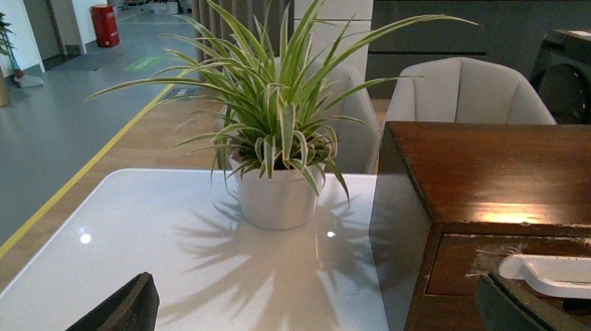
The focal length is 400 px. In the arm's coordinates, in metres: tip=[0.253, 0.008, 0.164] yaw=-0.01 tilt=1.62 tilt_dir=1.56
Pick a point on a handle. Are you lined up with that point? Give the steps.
Handle: pixel (553, 274)
Spot straight below the gripper: below the picture
Gap right in the picture ≈ 0.251 m
Gap up in the picture ≈ 0.213 m
Picture right, in the arm's axes = (cos(yaw), sin(yaw)) = (cos(-0.01), sin(-0.01)) = (1.000, -0.010)
Picture up, in the arm's axes = (-sin(yaw), cos(yaw)) = (0.010, 1.000)
Move = gap right × picture right + gap up × picture up = 0.251 × (1.000, -0.010) + 0.213 × (0.010, 1.000) = (0.253, 0.210) m
Target = tip + move = (0.253, 0.008) + (0.253, 0.210) = (0.506, 0.218) m
Length of the move = √(0.253² + 0.210²) = 0.329 m
Lined up (within 0.02 m)? 0.329 ≥ 0.02, so no
